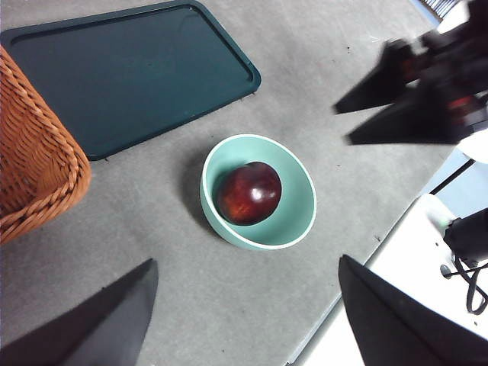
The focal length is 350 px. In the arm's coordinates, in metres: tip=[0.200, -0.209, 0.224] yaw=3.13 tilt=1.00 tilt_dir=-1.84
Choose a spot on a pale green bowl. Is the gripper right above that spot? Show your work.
Pale green bowl: pixel (287, 226)
Spot straight below the gripper: (157, 350)
Offset right in the image ~ 0.109 m
Offset up in the image ~ 0.116 m
Image right, in the arm's axes = (cos(yaw), sin(yaw)) = (cos(3.13), sin(3.13)) = (-1.000, 0.012)
Image up, in the arm's axes = (-sin(yaw), cos(yaw)) = (-0.012, -1.000)
Move = offset right * image right + offset up * image up = 0.109 * (-1.000, 0.012) + 0.116 * (-0.012, -1.000) = (-0.110, -0.115) m
New position = tip + move = (0.200, -0.209) + (-0.110, -0.115) = (0.090, -0.324) m
Distance to move = sqrt((-0.110)**2 + (-0.115)**2) = 0.159 m
Lined up (within 0.02 m)? 0.159 >= 0.02, so no
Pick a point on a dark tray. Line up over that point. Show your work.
Dark tray: pixel (124, 76)
Spot straight below the gripper: (157, 350)
Offset right in the image ~ -0.079 m
Offset up in the image ~ 0.270 m
Image right, in the arm's axes = (cos(yaw), sin(yaw)) = (cos(3.13), sin(3.13)) = (-1.000, 0.012)
Image up, in the arm's axes = (-sin(yaw), cos(yaw)) = (-0.012, -1.000)
Move = offset right * image right + offset up * image up = -0.079 * (-1.000, 0.012) + 0.270 * (-0.012, -1.000) = (0.076, -0.271) m
New position = tip + move = (0.200, -0.209) + (0.076, -0.271) = (0.276, -0.480) m
Distance to move = sqrt(0.076**2 + (-0.271)**2) = 0.281 m
Lined up already (within 0.02 m)? 0.281 >= 0.02, so no
